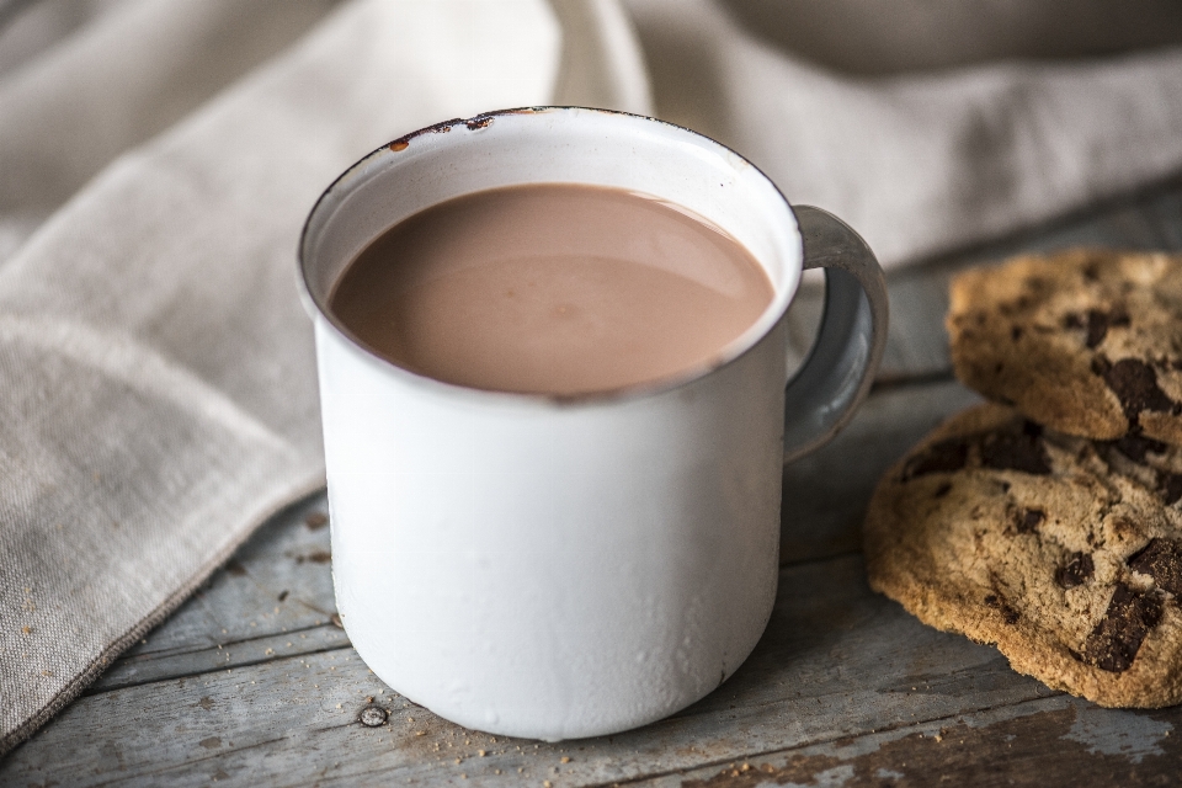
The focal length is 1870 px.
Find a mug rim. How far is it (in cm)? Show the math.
Location: (543, 397)
Edges: (296, 256), (787, 308)
Apparent size = sqrt((787 - 296)^2 + (308 - 256)^2) = 494 px
Real size: about 7.6 cm
Distance = focal length * real size / apparent size = 1870 * 7.6 / 494 = 28.8 cm
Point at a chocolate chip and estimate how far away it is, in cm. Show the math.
Location: (1122, 629)
Edges: (1098, 667), (1145, 594)
Apparent size = sqrt((1145 - 1098)^2 + (667 - 594)^2) = 87 px
Real size: about 1.6 cm
Distance = focal length * real size / apparent size = 1870 * 1.6 / 87 = 34.4 cm
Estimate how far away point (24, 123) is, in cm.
45.9
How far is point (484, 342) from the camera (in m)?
0.311
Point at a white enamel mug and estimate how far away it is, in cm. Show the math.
Location: (590, 482)
Edges: (482, 728), (679, 132)
Apparent size = sqrt((679 - 482)^2 + (728 - 132)^2) = 628 px
Real size: about 10.4 cm
Distance = focal length * real size / apparent size = 1870 * 10.4 / 628 = 31.0 cm
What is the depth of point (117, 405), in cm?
39.1
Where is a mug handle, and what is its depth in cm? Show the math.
Location: (836, 334)
Edges: (821, 445), (848, 225)
Apparent size = sqrt((848 - 821)^2 + (445 - 225)^2) = 222 px
Real size: about 4.1 cm
Distance = focal length * real size / apparent size = 1870 * 4.1 / 222 = 34.5 cm
